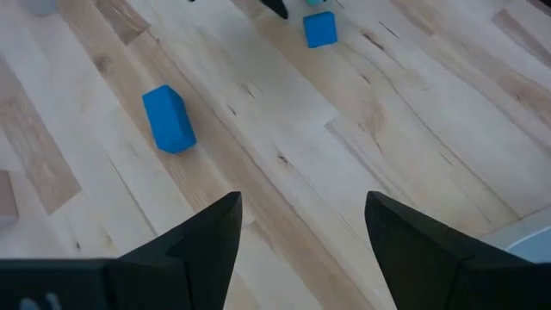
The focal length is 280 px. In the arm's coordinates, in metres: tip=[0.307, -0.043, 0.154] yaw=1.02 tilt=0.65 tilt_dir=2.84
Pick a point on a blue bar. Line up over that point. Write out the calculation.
Blue bar: pixel (169, 119)
Going straight down, the gripper lands at: (321, 223)
Gap right in the image ~ -0.143 m
Gap up in the image ~ 0.097 m
Image right, in the arm's axes = (cos(yaw), sin(yaw)) = (cos(1.02), sin(1.02)) = (0.523, 0.852)
Image up, in the arm's axes = (-sin(yaw), cos(yaw)) = (-0.852, 0.523)
Move = gap right * image right + gap up * image up = -0.143 * (0.523, 0.852) + 0.097 * (-0.852, 0.523) = (-0.157, -0.071) m
Target = tip + move = (0.307, -0.043) + (-0.157, -0.071) = (0.150, -0.114) m
Distance to move = sqrt((-0.157)**2 + (-0.071)**2) = 0.172 m
Lined up before moving (within 0.02 m)? 0.172 >= 0.02, so no
